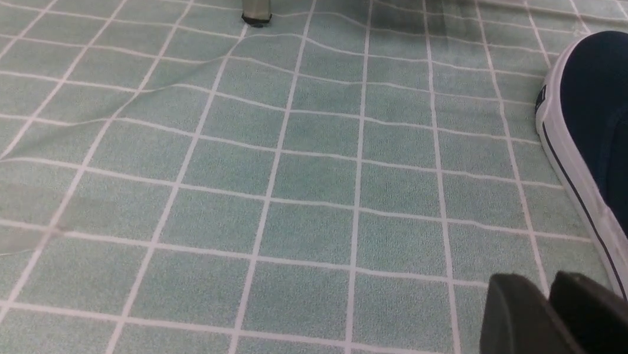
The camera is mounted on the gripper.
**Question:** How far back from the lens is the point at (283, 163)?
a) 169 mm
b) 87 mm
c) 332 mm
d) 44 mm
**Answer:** c)

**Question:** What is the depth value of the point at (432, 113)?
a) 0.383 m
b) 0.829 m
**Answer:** a)

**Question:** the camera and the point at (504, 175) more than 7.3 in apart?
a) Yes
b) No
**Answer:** a)

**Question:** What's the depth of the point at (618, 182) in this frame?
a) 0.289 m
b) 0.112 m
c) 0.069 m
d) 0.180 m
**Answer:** a)

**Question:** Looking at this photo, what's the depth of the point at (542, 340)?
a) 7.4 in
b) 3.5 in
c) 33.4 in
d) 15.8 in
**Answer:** b)

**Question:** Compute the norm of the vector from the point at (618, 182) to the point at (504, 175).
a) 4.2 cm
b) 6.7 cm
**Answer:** b)

